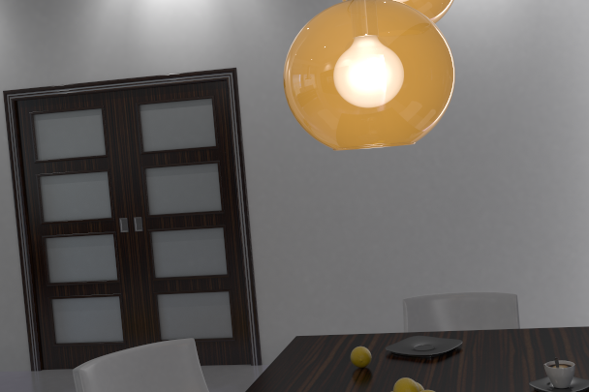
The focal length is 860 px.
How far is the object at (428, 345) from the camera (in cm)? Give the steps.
Opposite edges: (387, 346), (459, 346)
True size ≈ 25.2 cm
Apparent size = 459 - 387 = 72 px
Depth = focal length · true size / apparent size = 860 · 25.2 / 72 = 301.0 cm
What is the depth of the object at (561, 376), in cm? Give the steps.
Opposite edges: (544, 370), (574, 370)
True size ≈ 8.6 cm
Apparent size = 574 - 544 = 30 px
Depth = focal length · true size / apparent size = 860 · 8.6 / 30 = 246.5 cm
